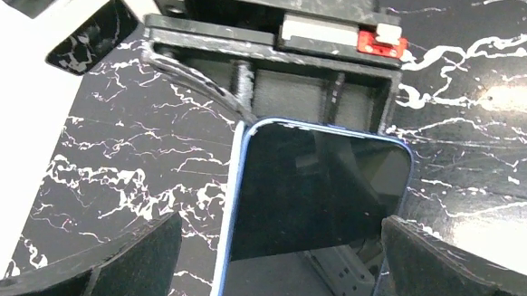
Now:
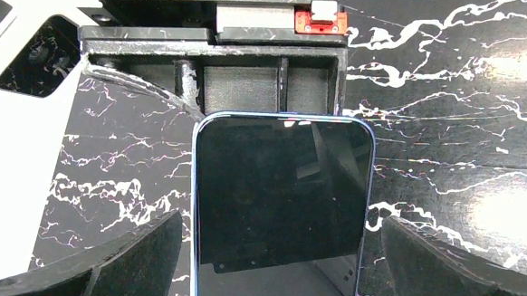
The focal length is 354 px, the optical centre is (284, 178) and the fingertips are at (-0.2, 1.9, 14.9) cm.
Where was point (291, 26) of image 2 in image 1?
[354, 44]
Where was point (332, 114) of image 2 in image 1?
[377, 132]
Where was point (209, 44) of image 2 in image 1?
[273, 50]
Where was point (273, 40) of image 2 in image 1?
[335, 54]
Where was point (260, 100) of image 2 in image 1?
[307, 109]
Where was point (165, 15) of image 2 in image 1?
[221, 13]
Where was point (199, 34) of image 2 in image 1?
[265, 39]
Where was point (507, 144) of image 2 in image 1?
[519, 175]
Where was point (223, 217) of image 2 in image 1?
[261, 218]
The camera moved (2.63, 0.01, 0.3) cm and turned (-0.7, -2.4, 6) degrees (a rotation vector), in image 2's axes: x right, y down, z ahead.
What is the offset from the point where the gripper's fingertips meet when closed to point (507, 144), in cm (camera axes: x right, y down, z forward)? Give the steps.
Match in image 1: (519, 175)
Lens distortion: small
Corrected for the turn = (519, 175) rotated by (0.7, 2.4, -6) degrees = (539, 144)
Disparity in x = 539 - 507 = 32 px
Pixels from centre = 539 - 284 = 255 px
Depth = (focal length * move right - pixels from centre * move ahead) / disparity = (354 * 2.63 - 255 * 0.3) / 32 = (931.02 - 76.5) / 32 = 854.52 / 32 = 26.7 cm
Right of the camera ~ 17.0 cm
Down from the camera ~ -2.6 cm
Offset = (right, down, depth) - fingertips = (17.0, -2.6, 26.7) - (-0.2, 1.9, 14.9) = (17.2, -4.5, 11.8) cm
Between the fingers? no
